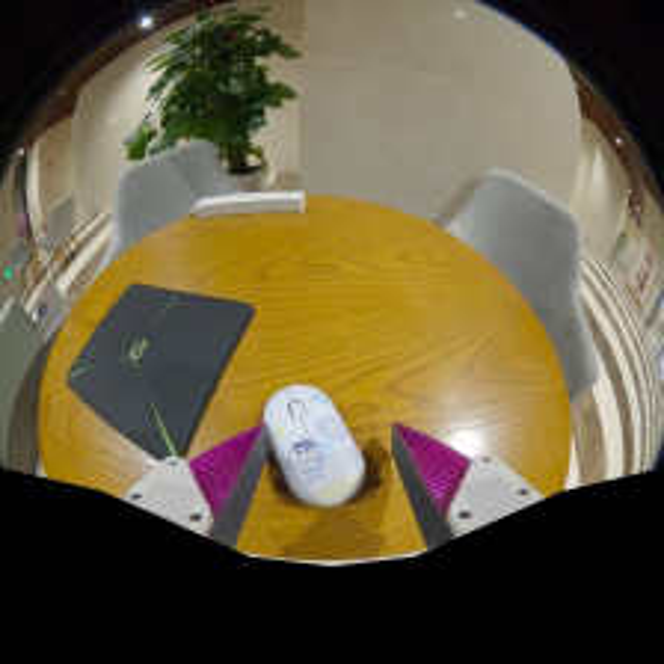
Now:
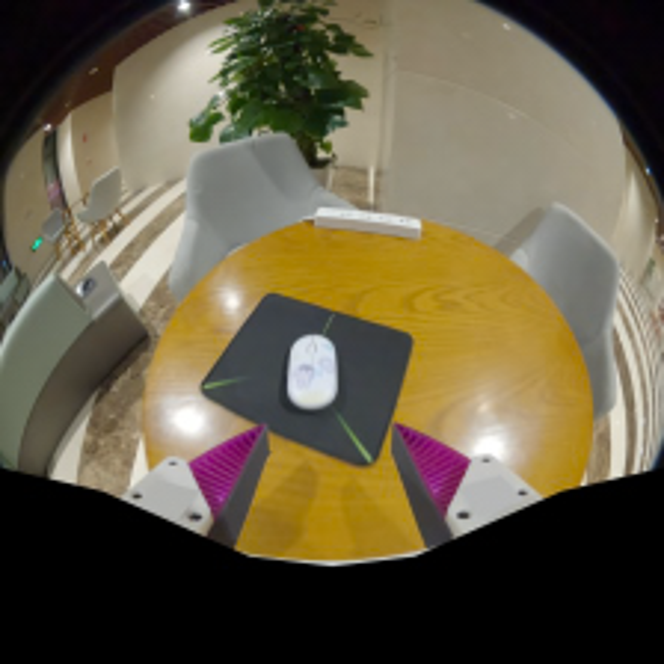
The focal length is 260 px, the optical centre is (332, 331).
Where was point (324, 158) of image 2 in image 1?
[255, 164]
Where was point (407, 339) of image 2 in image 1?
[247, 309]
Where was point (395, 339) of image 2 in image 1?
[232, 310]
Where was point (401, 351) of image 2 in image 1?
[238, 322]
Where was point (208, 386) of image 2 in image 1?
[71, 376]
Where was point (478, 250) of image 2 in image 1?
[378, 213]
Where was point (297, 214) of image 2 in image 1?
hidden
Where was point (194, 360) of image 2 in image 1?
[70, 353]
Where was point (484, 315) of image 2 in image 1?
[368, 275]
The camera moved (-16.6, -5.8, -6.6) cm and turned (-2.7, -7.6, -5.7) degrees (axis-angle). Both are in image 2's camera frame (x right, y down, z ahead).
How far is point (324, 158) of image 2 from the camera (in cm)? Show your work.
Same point in image 1: (255, 164)
Lens distortion: too large to triangulate
Depth ≈ 166.8 cm
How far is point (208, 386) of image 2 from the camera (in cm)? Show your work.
Same point in image 1: (71, 376)
Lens distortion: too large to triangulate
Depth ≈ 32.0 cm
